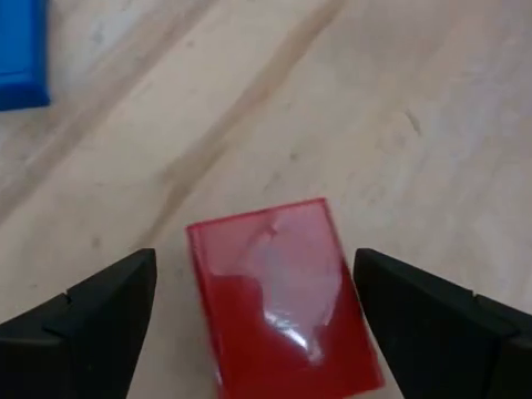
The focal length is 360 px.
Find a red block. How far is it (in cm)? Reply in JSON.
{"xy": [284, 293], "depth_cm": 10.3}
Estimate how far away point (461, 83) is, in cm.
17.1
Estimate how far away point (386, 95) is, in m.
0.165
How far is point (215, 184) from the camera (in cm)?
14.4
